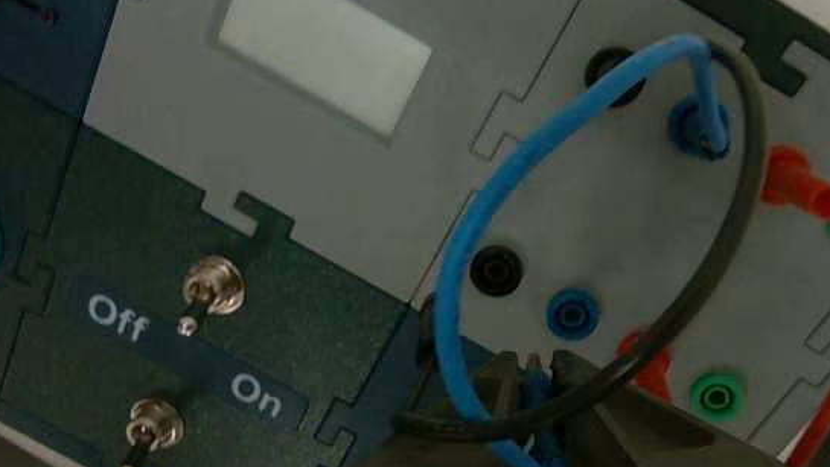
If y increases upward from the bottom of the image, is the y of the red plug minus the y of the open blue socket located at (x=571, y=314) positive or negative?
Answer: positive
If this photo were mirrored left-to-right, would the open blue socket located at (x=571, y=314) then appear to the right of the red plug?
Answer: yes
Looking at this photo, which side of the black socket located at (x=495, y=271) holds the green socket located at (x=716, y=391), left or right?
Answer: right
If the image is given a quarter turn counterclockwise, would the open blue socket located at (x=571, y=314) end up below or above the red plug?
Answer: below
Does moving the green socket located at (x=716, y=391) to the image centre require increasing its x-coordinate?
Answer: no
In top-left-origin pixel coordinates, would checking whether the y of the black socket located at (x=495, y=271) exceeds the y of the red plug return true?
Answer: yes
